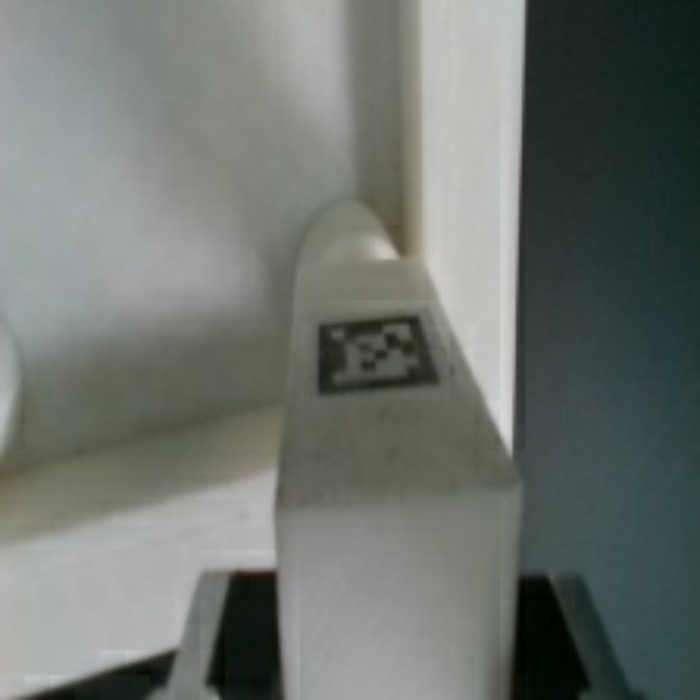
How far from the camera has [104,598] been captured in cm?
13.6

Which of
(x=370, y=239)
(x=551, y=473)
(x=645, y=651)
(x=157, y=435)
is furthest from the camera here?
(x=645, y=651)

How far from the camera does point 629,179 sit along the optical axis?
0.170 meters

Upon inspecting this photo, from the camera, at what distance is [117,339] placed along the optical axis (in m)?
0.148

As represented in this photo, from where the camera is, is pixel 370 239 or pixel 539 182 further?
pixel 539 182

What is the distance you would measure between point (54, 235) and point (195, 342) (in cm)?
4.1

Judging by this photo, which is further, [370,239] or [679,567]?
[679,567]

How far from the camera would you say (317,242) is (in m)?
0.141

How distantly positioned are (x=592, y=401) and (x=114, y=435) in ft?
0.545

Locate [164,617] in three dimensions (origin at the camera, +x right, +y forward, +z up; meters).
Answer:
(-0.054, 0.140, -0.043)

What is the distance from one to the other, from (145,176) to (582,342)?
0.150 metres

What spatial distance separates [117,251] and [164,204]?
1.6 cm

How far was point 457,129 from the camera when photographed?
0.417 feet

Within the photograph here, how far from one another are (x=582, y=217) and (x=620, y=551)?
0.084 m

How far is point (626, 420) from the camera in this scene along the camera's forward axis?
0.189 metres

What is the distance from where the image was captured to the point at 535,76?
0.516ft

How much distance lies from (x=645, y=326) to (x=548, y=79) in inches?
2.66

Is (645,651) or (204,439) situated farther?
(645,651)

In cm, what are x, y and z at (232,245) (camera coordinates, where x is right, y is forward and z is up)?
(-3.7, 14.8, 1.7)

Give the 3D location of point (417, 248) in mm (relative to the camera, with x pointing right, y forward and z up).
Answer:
(17, 138, 15)

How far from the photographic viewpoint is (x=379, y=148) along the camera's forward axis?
0.150 m

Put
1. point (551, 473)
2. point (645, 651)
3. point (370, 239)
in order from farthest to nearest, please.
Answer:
point (645, 651), point (551, 473), point (370, 239)

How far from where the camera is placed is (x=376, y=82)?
0.479 ft
